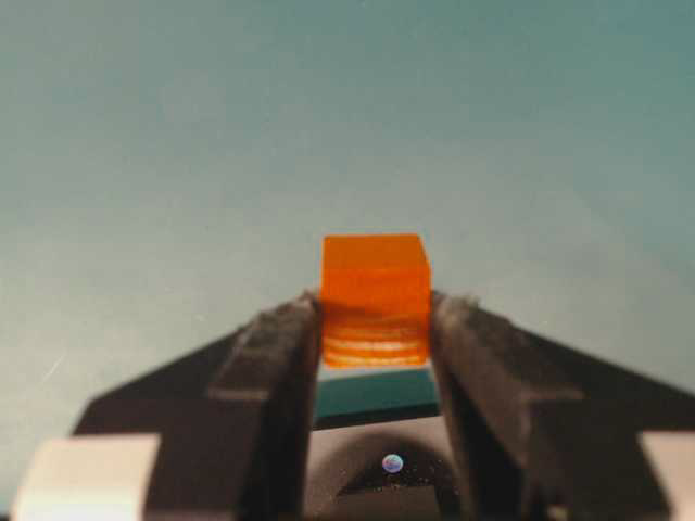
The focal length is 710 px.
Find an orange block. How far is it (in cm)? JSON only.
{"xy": [375, 277], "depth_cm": 14.1}
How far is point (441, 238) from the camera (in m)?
0.315
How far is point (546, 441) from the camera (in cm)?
8.2
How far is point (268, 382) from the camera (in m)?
0.096
